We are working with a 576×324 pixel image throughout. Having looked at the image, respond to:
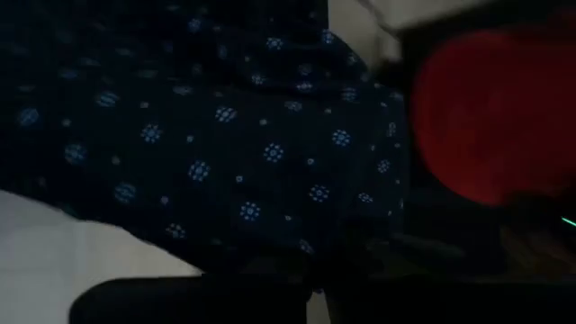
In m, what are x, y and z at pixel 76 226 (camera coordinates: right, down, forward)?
(-0.139, 0.040, 0.188)

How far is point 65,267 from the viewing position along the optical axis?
0.185 meters

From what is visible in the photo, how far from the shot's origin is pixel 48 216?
17.8 cm

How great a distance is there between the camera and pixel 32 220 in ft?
0.567

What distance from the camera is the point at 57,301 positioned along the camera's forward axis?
0.597 ft

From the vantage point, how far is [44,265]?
0.177 meters

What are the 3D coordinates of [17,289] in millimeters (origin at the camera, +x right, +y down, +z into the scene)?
(-160, 73, 169)

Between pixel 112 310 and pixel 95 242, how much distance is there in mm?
197

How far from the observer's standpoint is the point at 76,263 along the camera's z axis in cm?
18.9

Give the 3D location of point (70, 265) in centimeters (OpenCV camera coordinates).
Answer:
(-14.2, 6.5, 18.6)

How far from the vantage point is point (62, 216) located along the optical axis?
0.601ft

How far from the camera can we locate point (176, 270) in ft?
0.766

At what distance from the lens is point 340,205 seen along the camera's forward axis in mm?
113
